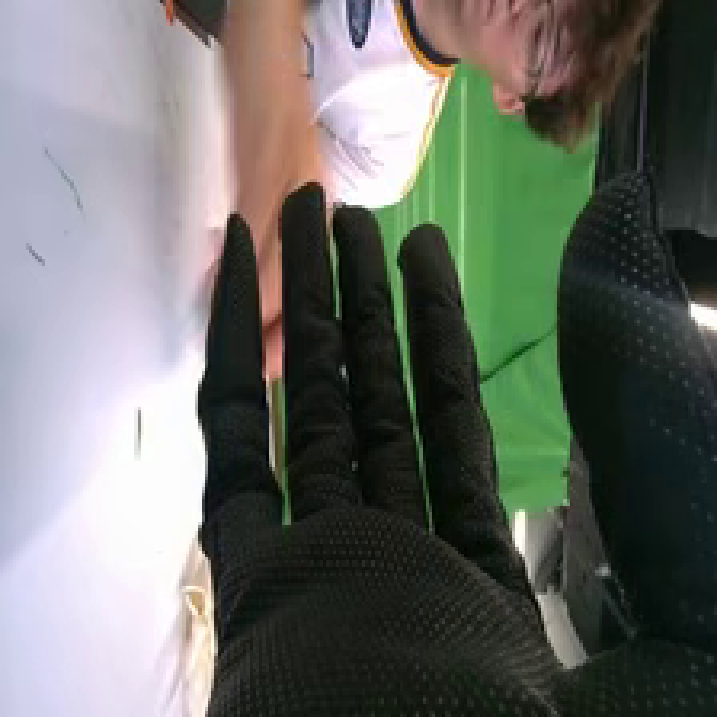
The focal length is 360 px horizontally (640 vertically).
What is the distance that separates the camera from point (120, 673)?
7.48 inches

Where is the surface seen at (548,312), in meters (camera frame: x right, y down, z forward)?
(0.686, -0.090, 1.321)

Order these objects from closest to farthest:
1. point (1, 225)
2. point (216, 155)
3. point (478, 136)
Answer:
point (1, 225), point (216, 155), point (478, 136)

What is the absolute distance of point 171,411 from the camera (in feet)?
0.797

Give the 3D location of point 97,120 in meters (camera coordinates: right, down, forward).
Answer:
(-0.137, -0.069, 0.185)

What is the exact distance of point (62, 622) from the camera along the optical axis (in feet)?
0.518

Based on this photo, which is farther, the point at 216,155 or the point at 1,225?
the point at 216,155

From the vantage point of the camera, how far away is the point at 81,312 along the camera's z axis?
0.173 meters

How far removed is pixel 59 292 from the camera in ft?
0.528

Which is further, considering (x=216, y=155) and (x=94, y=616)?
(x=216, y=155)

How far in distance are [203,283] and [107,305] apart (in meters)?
0.104

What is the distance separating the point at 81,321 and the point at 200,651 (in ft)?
0.537

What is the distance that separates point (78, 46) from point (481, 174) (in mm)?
1239

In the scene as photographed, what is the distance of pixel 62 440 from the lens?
16.1 centimetres

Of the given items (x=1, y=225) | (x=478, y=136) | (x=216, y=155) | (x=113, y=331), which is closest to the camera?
(x=1, y=225)

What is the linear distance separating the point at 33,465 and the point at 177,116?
16.6cm

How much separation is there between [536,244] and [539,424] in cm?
39.0

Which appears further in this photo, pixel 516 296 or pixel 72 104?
pixel 516 296

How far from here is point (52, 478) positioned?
0.156 meters

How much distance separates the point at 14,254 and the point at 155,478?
0.345 ft

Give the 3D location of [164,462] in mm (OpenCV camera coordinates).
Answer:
(-128, 39, 233)

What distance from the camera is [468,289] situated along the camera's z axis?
131.5 centimetres

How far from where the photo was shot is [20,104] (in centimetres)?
14.6
